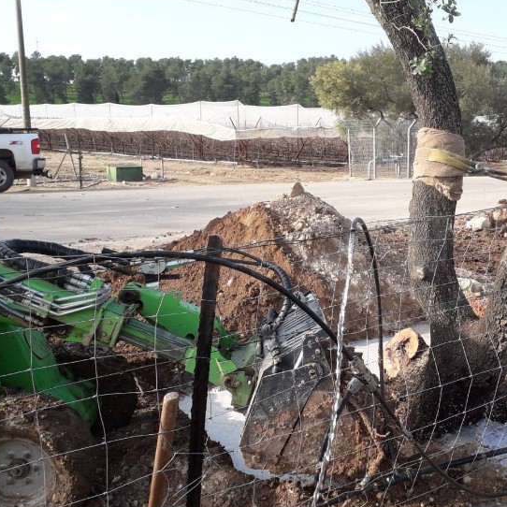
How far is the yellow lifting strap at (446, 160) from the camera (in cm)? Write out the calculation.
Edge pixels: (416, 151), (476, 168)
True span ≈ 35.6 cm
Span in pixels = √((476 - 416)² + (168 - 151)²) = 62 px
Focal length ≈ 690 px
Depth = focal length · true span / span in pixels = 690 · 35.6 / 62 = 396.2 cm
